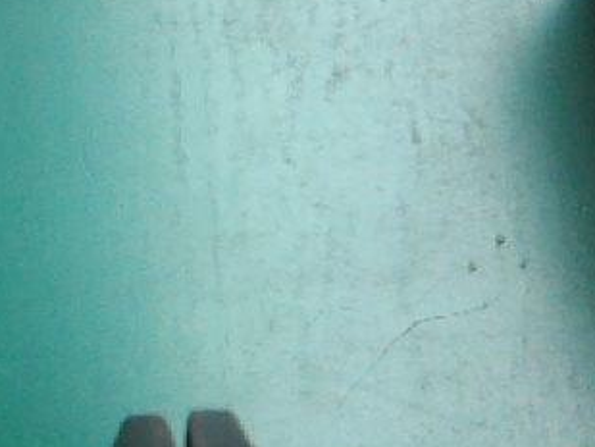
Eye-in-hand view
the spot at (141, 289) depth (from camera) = 26 centimeters
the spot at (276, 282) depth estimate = 27 centimeters
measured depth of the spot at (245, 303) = 27 centimeters
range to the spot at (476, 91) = 29 centimeters
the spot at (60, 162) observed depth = 27 centimeters
